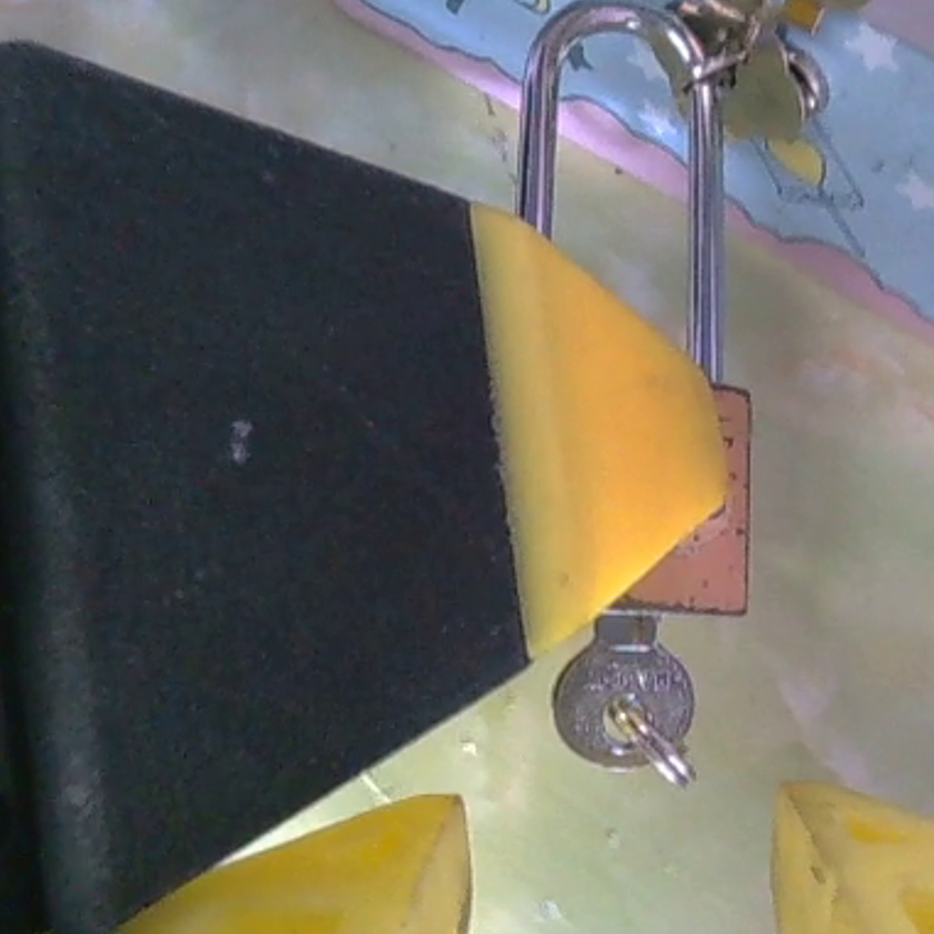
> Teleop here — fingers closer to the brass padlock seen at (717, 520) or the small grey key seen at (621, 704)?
Closer one's the small grey key.
